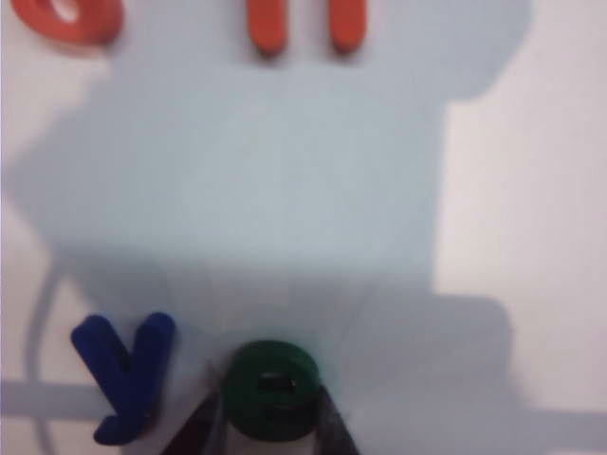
the spot at [397, 399] camera range (mm) ... 103
range to the spot at [391, 195] (mm) ... 91
the spot at [120, 61] range from camera (mm) ... 87
the spot at [540, 414] z-depth (mm) ... 101
distance between the spot at [391, 195] and the spot at [285, 86] (mm) ... 31
Euclidean the spot at [403, 435]–the spot at [506, 100] (mm) ... 80
the spot at [285, 86] z-depth (mm) ... 87
